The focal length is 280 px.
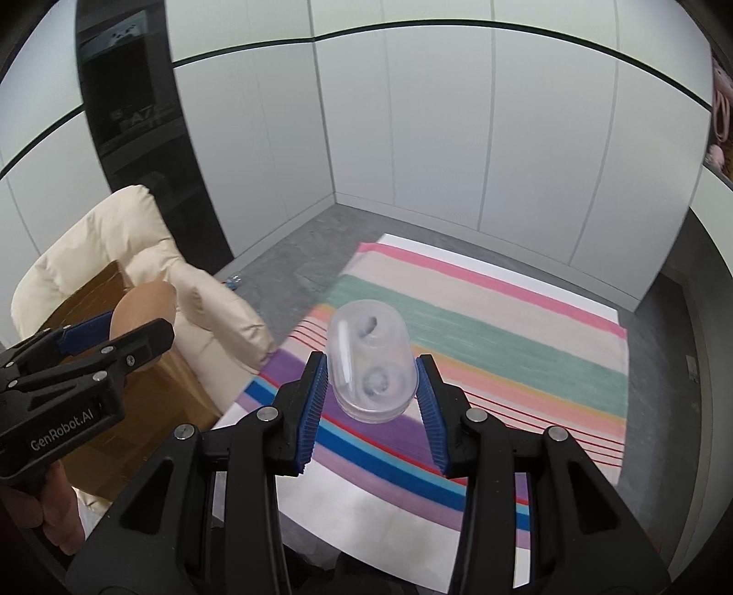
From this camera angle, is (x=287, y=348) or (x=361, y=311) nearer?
(x=361, y=311)

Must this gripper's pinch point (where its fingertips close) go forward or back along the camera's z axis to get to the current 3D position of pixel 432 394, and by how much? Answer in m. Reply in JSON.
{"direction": "back", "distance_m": 0.037}

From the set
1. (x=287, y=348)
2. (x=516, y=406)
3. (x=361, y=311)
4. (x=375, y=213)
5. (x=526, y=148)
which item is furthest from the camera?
(x=375, y=213)

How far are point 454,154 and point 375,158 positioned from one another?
433 mm

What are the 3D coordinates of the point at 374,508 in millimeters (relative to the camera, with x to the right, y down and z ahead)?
(9, 255, 254)

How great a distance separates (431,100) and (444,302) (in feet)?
3.18

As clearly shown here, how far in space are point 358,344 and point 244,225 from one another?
1317 millimetres

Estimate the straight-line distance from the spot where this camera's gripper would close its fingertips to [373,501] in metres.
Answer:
0.25

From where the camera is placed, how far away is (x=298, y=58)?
3.379ft

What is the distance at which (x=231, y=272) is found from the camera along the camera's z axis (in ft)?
4.21

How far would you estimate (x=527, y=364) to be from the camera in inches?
14.50

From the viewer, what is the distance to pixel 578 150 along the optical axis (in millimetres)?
734

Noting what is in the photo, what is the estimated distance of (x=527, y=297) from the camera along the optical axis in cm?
46.2

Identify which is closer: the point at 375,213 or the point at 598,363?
the point at 598,363

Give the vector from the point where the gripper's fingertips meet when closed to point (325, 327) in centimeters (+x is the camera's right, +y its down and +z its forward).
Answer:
(-6.9, 2.8, 32.3)

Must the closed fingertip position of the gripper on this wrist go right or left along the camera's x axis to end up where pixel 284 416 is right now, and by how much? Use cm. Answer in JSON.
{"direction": "left", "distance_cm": 2.7}

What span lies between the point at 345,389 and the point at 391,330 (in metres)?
0.03

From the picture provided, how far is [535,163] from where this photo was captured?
2.906 ft

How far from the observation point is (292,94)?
44.21 inches

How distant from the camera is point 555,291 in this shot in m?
0.46

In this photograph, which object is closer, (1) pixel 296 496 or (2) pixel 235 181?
(1) pixel 296 496

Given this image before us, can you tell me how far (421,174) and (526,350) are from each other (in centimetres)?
108.5

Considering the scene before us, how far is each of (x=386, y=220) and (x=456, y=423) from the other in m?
1.52

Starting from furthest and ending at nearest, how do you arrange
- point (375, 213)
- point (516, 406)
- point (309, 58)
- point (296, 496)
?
point (375, 213) → point (309, 58) → point (516, 406) → point (296, 496)

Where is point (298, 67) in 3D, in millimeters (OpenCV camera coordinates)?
(-343, -1100, 1057)

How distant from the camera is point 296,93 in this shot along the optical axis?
1.14 m

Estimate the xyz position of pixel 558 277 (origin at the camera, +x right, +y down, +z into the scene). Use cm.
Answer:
(90.4, -5.0, 111.4)
